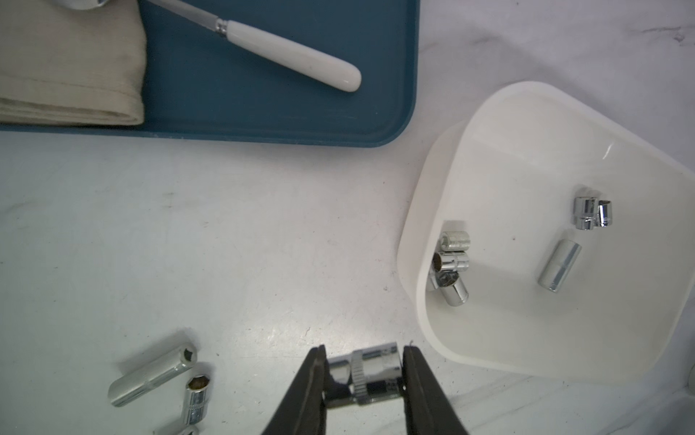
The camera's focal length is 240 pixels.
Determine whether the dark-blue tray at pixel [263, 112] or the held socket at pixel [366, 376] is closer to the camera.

held socket

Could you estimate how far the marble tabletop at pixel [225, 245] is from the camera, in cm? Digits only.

17.0

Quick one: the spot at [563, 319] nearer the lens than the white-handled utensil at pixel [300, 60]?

No

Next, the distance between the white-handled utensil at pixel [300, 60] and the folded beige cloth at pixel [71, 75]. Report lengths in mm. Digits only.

114

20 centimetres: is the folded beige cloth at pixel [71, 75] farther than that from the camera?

No

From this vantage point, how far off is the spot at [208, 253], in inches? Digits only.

6.6

